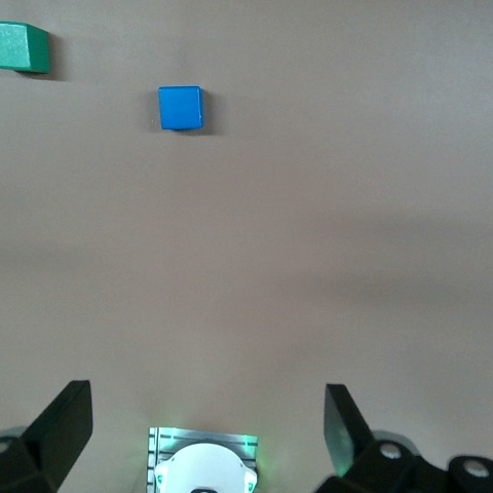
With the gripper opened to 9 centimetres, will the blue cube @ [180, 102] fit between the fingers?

yes

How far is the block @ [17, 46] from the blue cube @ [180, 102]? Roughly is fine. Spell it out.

twenty centimetres

